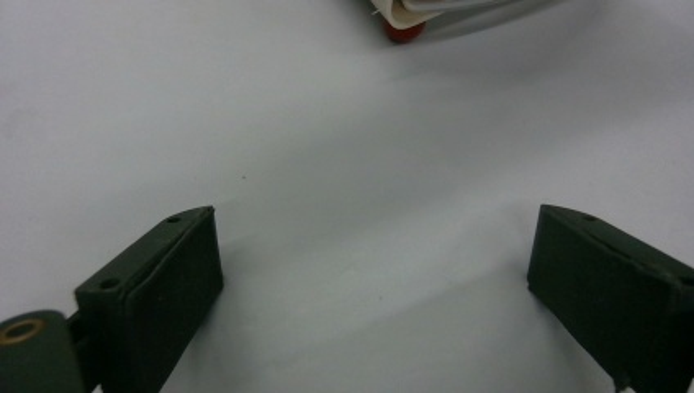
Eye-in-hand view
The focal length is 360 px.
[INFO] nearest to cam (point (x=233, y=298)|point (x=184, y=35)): Point (x=233, y=298)
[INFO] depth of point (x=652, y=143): 12 cm
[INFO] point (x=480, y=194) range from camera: 11 cm
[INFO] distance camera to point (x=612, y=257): 6 cm
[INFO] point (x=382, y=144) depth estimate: 12 cm
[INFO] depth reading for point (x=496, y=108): 13 cm
